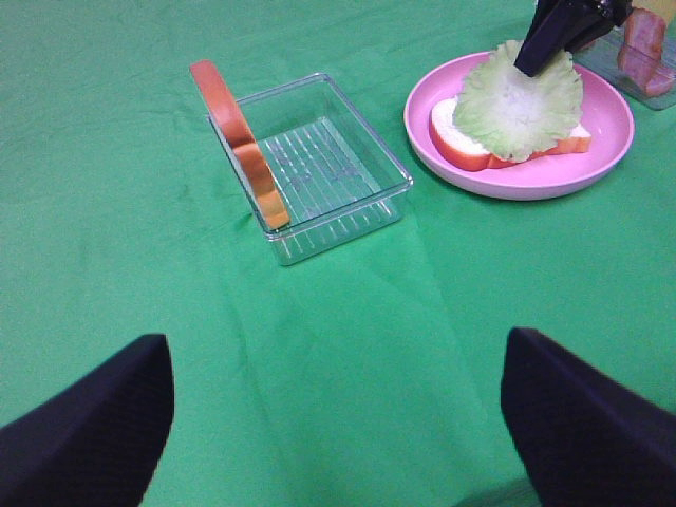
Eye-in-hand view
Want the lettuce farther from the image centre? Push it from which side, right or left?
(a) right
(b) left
(b)
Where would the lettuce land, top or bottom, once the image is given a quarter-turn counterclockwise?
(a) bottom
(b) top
(b)
